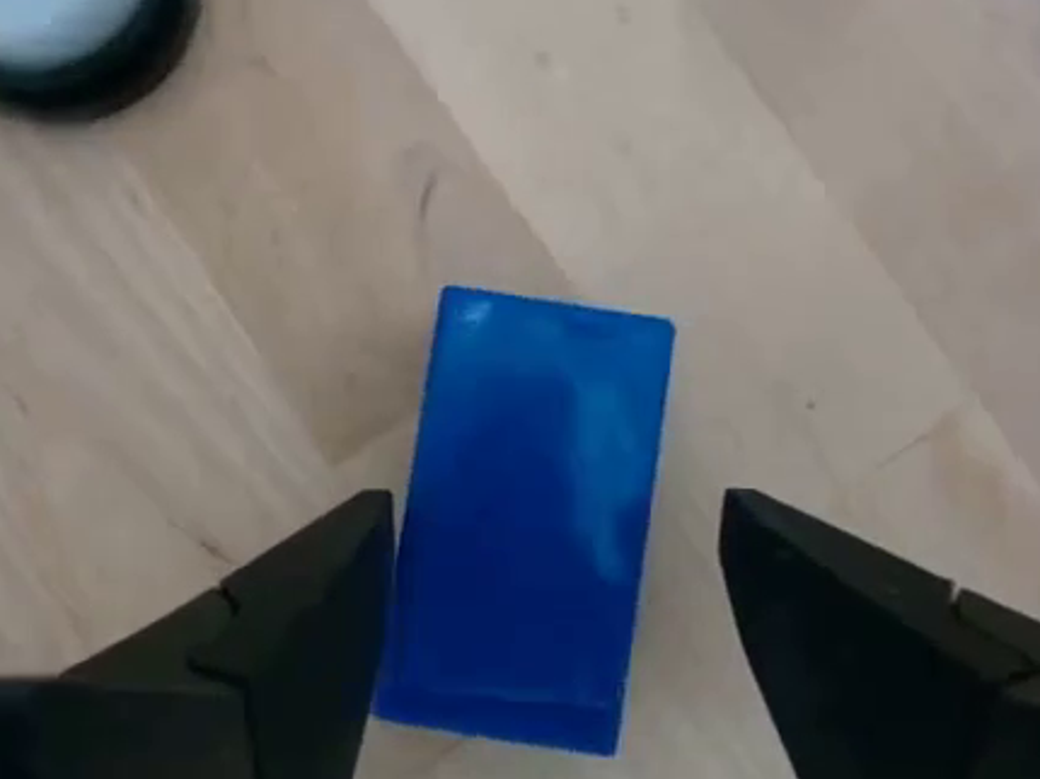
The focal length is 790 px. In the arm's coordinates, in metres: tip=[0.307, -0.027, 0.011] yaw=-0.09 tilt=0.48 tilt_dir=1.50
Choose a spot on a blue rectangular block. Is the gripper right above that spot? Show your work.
Blue rectangular block: at (526, 516)
Spot straight below the gripper: (554, 522)
Offset right in the image ≈ -0.004 m
Offset up in the image ≈ 0.001 m
Image right, in the arm's axes = (cos(yaw), sin(yaw)) = (cos(-0.09), sin(-0.09)) = (0.996, -0.090)
Image up, in the arm's axes = (-sin(yaw), cos(yaw)) = (0.090, 0.996)
Move = offset right × image right + offset up × image up = -0.004 × (0.996, -0.090) + 0.001 × (0.090, 0.996) = (-0.004, 0.001) m
New position = tip + move = (0.307, -0.027) + (-0.004, 0.001) = (0.303, -0.026) m
Length of the move = √((-0.004)² + 0.001²) = 0.004 m
Lined up (within 0.02 m)? 0.004 < 0.02, so yes
